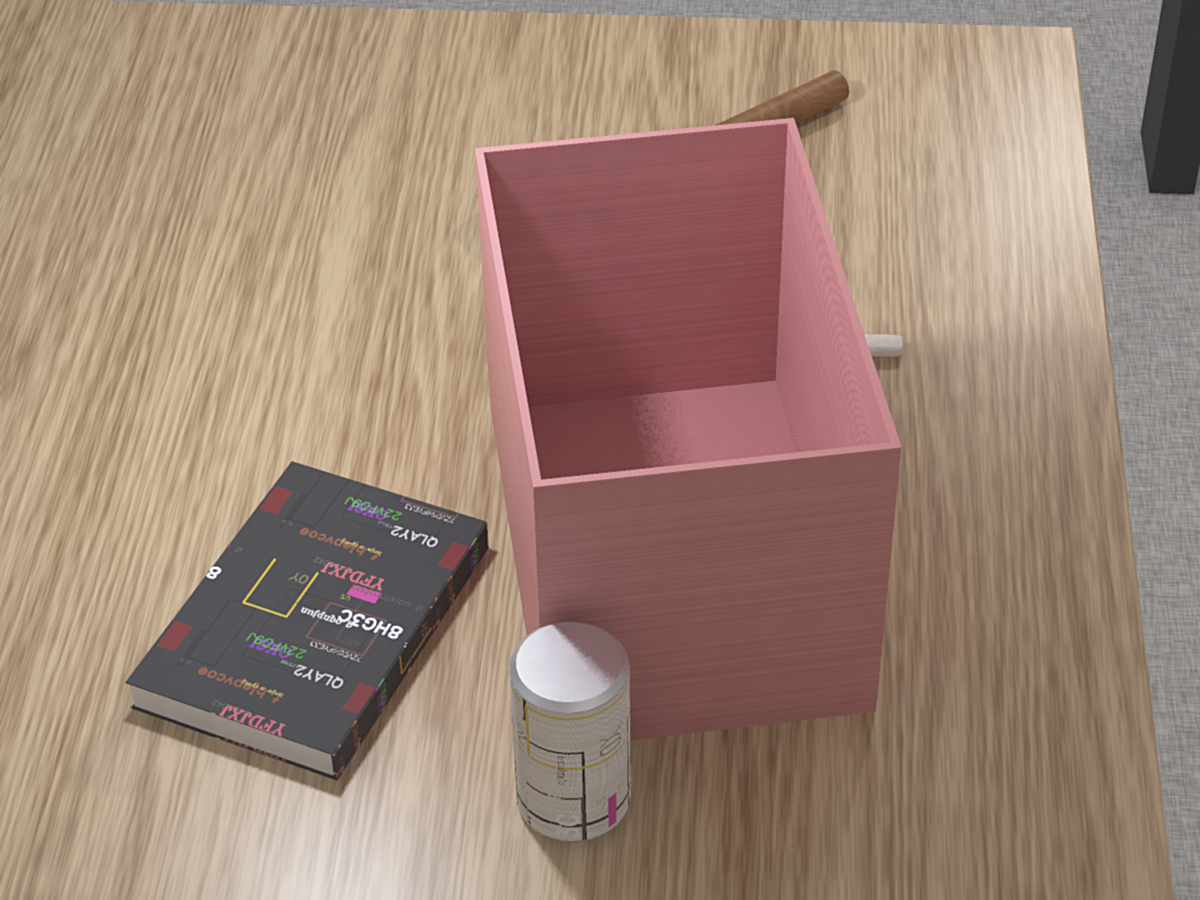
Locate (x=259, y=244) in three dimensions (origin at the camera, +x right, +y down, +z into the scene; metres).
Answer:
(-0.248, -0.150, 1.842)

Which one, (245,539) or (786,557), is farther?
(245,539)

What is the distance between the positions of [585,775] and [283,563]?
11.00 inches

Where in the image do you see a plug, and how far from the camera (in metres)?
(884, 345), 1.740 metres

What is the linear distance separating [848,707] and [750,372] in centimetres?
29.5

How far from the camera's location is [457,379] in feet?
5.690

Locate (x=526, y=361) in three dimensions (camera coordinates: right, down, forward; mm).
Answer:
(-49, -59, 1681)

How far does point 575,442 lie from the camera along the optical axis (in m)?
1.683

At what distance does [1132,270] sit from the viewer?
317.5 cm

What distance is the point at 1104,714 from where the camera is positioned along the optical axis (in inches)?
59.54

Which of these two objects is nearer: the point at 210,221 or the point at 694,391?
the point at 694,391

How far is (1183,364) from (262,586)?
1.752 meters

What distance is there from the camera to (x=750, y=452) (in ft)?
5.493

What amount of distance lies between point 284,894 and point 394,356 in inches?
17.93

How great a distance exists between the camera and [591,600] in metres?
1.413

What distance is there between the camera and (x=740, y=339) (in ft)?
5.557

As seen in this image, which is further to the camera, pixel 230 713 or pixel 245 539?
pixel 245 539

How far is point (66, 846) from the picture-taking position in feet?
4.763
